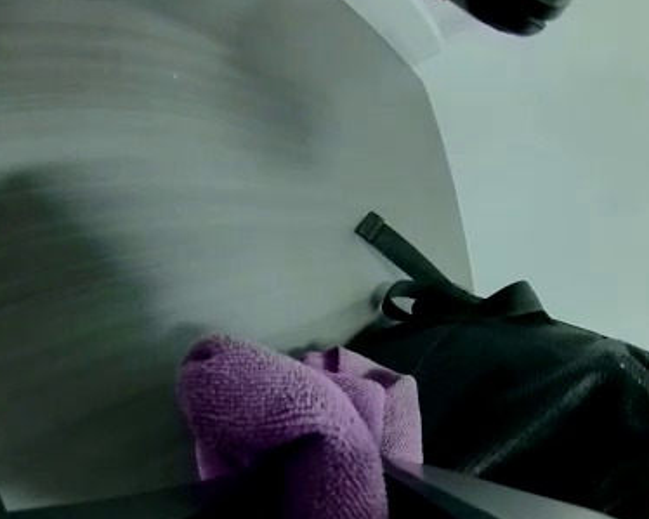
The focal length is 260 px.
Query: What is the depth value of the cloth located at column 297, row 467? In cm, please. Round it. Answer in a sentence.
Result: Seen from the camera, the cloth located at column 297, row 467 lies at a depth of 6 cm.
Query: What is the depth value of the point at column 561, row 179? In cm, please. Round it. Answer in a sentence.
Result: Seen from the camera, the point at column 561, row 179 lies at a depth of 43 cm.
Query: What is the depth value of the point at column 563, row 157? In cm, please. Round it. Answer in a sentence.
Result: Seen from the camera, the point at column 563, row 157 lies at a depth of 43 cm.
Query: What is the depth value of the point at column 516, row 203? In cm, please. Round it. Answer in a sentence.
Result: Seen from the camera, the point at column 516, row 203 lies at a depth of 49 cm.
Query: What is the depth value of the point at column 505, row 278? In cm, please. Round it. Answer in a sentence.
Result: Seen from the camera, the point at column 505, row 278 lies at a depth of 51 cm.
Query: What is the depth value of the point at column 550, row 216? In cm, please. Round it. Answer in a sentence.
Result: Seen from the camera, the point at column 550, row 216 lies at a depth of 45 cm.
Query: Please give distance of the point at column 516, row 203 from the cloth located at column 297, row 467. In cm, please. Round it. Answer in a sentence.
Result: A string stretched from the point at column 516, row 203 to the cloth located at column 297, row 467 would measure 63 cm.
